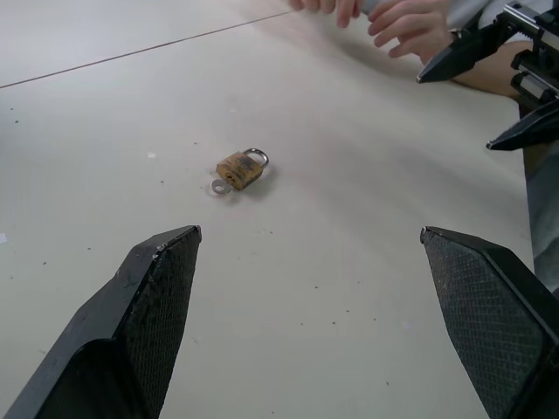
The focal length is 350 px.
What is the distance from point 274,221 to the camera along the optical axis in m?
0.219

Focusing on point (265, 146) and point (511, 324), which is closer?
point (511, 324)

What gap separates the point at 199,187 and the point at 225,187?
0.67 inches

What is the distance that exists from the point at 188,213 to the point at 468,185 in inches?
10.30

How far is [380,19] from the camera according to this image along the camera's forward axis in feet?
1.246

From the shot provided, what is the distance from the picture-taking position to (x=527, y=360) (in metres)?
0.060

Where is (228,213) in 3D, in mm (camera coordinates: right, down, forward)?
(-31, 1, 212)

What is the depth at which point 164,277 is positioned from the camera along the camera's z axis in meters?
0.073

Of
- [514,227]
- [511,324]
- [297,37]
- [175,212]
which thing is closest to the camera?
[511,324]

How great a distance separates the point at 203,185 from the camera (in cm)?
21.8

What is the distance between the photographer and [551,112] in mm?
201

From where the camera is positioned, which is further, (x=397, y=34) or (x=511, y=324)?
(x=397, y=34)

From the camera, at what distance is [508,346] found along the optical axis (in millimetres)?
65

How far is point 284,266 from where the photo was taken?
199 mm

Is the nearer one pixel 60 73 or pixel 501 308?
pixel 501 308

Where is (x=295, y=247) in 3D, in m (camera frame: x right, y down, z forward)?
(0.010, 0.022, 0.211)

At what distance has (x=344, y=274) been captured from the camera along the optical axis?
20.8 cm

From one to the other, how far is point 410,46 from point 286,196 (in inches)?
10.76

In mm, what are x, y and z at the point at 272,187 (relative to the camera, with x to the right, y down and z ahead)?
(-5, -17, 238)

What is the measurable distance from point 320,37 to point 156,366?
1.493 feet

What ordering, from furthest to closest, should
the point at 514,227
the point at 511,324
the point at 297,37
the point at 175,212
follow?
the point at 297,37, the point at 514,227, the point at 175,212, the point at 511,324
